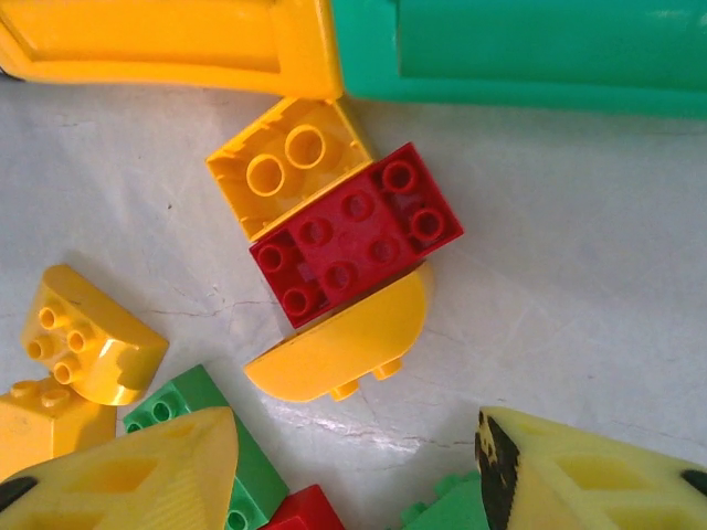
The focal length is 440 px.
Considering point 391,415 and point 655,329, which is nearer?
point 655,329

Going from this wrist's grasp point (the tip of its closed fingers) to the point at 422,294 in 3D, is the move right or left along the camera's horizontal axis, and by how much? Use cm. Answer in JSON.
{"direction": "right", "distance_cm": 1.9}

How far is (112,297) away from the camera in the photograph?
0.188 metres

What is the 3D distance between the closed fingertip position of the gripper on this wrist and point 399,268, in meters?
0.054

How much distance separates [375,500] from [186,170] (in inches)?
5.82

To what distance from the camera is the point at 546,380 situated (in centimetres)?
14.3

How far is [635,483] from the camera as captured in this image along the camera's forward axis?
0.208 ft

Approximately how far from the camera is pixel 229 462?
8.9 centimetres

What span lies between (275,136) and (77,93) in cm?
10.4

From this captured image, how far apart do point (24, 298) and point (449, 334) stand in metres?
0.195

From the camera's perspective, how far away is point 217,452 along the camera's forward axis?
0.081 m

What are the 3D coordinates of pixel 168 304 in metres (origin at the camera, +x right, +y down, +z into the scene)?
(-0.075, 0.016, 0.181)

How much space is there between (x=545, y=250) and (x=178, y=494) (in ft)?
0.400

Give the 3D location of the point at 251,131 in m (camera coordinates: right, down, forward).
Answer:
(-0.031, -0.043, 0.138)

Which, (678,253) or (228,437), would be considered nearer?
(228,437)

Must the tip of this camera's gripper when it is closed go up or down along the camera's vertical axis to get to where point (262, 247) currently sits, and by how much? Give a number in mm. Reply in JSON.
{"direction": "up", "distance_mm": 41}

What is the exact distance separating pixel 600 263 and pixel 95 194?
19.6 centimetres

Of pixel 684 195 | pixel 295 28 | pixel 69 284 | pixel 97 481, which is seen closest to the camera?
pixel 97 481

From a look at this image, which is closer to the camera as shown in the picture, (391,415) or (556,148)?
(556,148)

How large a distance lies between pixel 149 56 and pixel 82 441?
0.153 meters

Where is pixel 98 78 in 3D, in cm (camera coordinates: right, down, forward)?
(-8.1, -6.1, 14.0)

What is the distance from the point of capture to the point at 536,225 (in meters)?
0.138

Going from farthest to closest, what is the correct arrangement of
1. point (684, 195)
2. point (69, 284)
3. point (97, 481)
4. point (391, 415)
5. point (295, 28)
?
point (69, 284) → point (391, 415) → point (684, 195) → point (295, 28) → point (97, 481)

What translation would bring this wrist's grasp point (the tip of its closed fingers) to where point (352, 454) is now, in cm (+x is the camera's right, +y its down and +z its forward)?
(0.0, 3.7, 7.3)

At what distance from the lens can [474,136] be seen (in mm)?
140

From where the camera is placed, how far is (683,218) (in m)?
0.127

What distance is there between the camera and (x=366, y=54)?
0.105 meters
